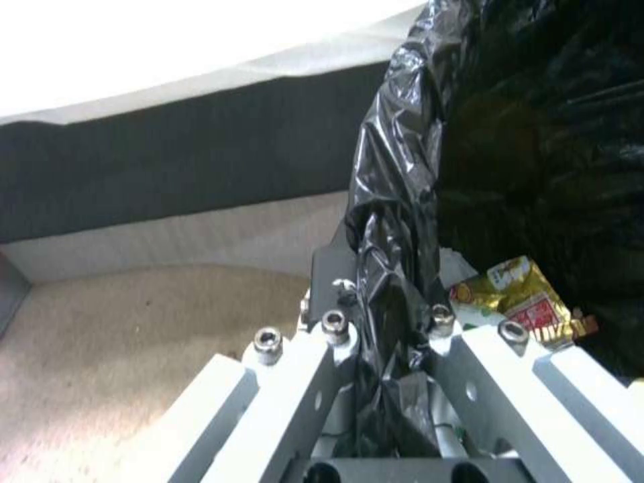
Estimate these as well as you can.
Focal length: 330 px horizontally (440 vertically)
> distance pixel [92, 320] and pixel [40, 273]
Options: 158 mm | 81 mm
158 mm
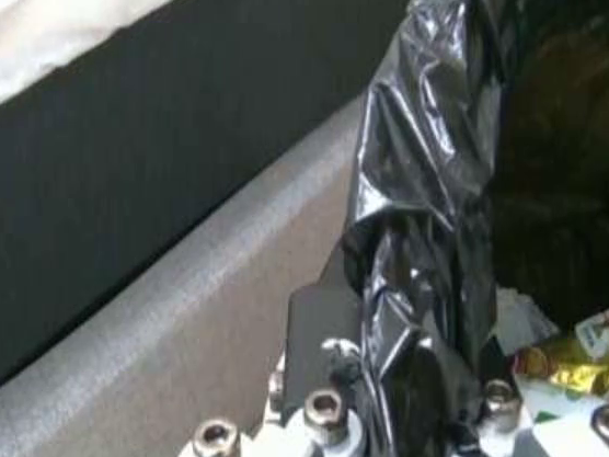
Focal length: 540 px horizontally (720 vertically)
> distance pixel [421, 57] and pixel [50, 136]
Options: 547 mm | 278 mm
278 mm
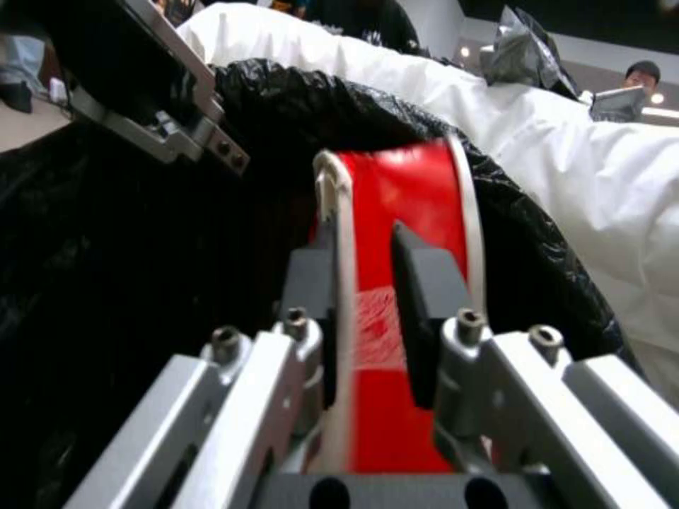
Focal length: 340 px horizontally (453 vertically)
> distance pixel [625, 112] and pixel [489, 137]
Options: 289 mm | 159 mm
159 mm
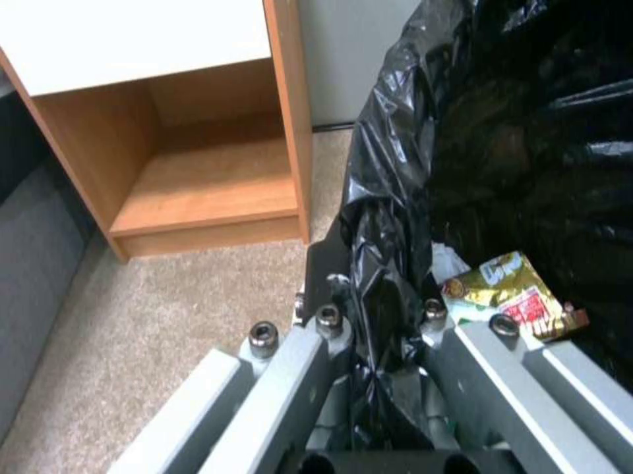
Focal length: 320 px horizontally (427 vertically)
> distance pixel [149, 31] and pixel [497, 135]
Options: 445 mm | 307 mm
445 mm
